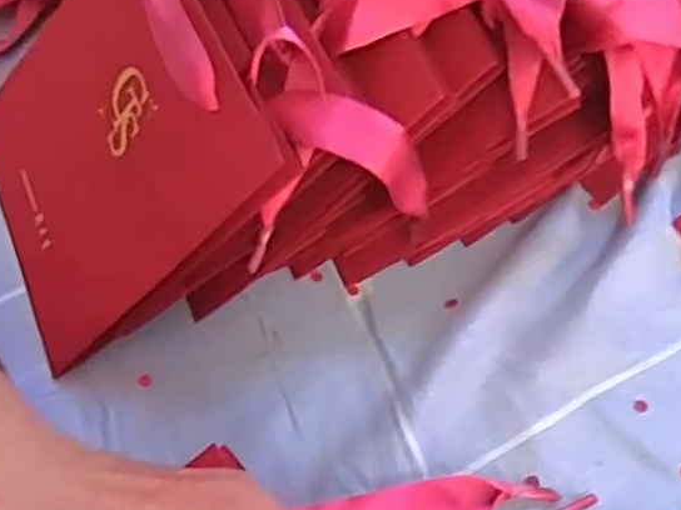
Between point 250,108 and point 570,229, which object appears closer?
point 250,108

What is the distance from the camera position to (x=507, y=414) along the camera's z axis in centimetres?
30.6

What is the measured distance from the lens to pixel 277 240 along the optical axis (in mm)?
305

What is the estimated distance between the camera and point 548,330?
0.322 m

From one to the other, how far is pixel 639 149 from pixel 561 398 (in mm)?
97

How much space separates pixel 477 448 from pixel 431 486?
31 mm

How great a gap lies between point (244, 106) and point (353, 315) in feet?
0.334

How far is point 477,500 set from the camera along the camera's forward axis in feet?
0.940

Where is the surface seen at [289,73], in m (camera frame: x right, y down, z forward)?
(-0.018, -0.062, 0.283)

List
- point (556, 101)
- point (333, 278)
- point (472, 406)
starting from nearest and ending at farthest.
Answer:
point (556, 101) < point (472, 406) < point (333, 278)

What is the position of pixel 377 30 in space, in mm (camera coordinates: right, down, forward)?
(12, -74, 274)

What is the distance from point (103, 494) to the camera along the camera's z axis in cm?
19.5

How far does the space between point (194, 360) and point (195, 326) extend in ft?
0.050

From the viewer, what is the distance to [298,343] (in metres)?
0.322

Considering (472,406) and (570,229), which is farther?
(570,229)

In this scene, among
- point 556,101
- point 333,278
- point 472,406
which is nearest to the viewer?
point 556,101

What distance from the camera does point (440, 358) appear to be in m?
0.303

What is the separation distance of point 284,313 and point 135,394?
2.75 inches

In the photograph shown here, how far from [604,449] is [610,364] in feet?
0.114

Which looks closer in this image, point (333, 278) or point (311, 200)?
point (311, 200)

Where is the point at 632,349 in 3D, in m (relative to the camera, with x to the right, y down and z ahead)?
(0.117, 0.039, 0.321)

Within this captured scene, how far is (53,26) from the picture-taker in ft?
1.188

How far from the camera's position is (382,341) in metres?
0.322
